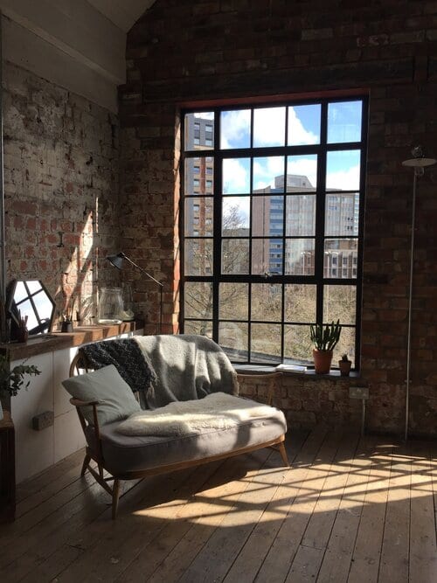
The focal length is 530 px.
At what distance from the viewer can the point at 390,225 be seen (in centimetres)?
454

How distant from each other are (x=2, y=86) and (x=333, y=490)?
3.61 metres

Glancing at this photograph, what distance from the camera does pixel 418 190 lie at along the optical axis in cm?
444

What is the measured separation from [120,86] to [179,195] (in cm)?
121

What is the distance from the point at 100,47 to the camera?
4711mm

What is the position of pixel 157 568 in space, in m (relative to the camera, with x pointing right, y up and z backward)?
(-0.31, -1.40, -2.68)

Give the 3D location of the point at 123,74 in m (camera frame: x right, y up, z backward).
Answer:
(-0.92, 2.10, -5.12)

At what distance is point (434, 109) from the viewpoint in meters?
4.38

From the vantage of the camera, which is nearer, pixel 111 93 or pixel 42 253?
pixel 42 253

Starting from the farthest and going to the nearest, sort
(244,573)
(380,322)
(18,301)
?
(380,322) → (18,301) → (244,573)

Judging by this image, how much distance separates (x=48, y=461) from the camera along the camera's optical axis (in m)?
3.92

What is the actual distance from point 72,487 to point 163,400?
36.5 inches

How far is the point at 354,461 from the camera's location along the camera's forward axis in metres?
4.07

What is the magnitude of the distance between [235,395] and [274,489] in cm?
98

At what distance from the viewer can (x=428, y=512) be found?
3275 mm

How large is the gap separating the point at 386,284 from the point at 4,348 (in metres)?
3.10

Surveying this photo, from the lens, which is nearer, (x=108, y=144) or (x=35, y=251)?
(x=35, y=251)

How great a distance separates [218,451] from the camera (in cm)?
354

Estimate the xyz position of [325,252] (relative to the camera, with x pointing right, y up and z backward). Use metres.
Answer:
(1.00, 0.37, -4.91)

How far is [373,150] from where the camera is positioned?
4.54 meters

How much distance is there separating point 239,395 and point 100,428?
1903 millimetres

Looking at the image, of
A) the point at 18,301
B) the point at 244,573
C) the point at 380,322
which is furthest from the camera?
the point at 380,322
